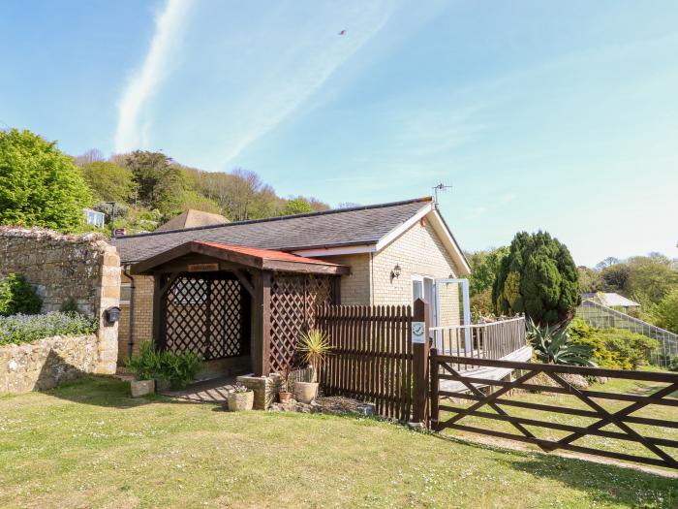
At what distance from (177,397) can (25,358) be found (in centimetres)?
365

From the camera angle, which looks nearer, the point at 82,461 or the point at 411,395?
the point at 82,461

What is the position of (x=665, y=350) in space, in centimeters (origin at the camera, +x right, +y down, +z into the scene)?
(1777, 521, 2161)

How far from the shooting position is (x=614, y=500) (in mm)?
4062

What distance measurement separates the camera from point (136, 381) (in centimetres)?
854

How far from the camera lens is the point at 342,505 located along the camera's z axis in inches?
151

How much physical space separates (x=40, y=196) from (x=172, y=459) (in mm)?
17972

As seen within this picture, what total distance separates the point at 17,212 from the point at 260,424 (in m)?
17.2

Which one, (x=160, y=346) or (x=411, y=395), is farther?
(x=160, y=346)

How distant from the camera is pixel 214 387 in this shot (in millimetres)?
9492

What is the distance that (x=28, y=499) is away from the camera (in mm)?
3885

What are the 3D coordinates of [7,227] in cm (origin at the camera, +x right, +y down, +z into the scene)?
(-1154, -94, 1383)

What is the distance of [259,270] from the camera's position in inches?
307

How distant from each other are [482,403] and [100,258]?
10.6 metres

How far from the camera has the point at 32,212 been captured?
57.8ft

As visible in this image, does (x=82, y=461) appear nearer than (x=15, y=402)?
Yes

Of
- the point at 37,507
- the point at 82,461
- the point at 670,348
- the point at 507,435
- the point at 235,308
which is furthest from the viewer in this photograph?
the point at 670,348

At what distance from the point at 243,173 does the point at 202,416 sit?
6031 centimetres

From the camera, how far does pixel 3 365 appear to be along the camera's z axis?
846 centimetres

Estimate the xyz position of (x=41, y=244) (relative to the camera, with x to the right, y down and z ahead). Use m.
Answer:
(-9.37, -0.30, 12.50)

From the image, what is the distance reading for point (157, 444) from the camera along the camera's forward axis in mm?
5418

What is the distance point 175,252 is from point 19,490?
5.24 metres

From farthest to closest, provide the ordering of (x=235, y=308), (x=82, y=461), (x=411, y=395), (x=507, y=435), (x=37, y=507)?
(x=235, y=308) > (x=411, y=395) > (x=507, y=435) > (x=82, y=461) > (x=37, y=507)
